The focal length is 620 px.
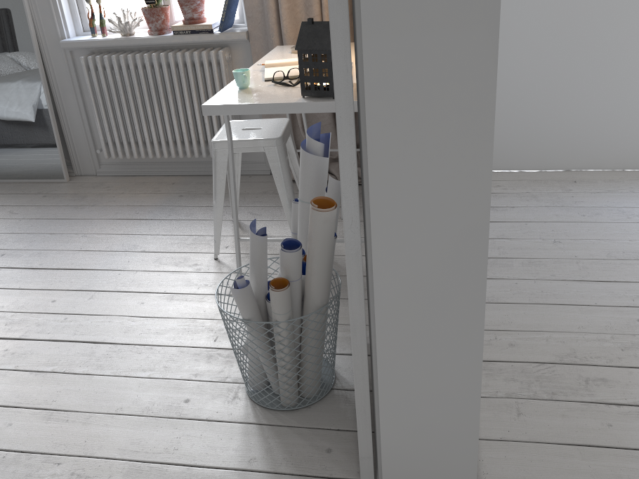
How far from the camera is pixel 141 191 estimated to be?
11.8 ft

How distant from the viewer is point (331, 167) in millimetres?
3399

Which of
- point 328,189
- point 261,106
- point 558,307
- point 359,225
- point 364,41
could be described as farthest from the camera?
point 558,307

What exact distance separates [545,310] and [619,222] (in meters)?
0.85

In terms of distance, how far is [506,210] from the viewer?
3004 mm

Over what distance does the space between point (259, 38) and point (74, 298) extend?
164 centimetres

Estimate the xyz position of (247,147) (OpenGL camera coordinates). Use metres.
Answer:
(-0.30, 0.38, -2.58)

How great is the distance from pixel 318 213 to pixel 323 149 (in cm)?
28

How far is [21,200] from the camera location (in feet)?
11.9

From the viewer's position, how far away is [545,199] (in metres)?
3.07

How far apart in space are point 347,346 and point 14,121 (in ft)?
8.96

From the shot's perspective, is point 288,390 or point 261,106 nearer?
point 288,390

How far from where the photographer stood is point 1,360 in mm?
2225

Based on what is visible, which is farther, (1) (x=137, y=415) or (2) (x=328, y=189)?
(1) (x=137, y=415)

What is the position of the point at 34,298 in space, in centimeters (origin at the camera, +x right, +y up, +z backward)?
(-118, -24, -260)

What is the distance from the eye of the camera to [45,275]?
9.10ft

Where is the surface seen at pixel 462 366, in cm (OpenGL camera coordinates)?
(31, -27, -133)

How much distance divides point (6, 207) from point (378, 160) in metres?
3.05

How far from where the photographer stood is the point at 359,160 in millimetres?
3418

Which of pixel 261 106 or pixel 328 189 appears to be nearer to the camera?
pixel 328 189

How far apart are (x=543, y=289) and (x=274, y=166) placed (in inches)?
46.3

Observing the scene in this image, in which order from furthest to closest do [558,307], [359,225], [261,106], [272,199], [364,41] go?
[272,199], [558,307], [261,106], [359,225], [364,41]

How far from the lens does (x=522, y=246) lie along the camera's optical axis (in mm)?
2667
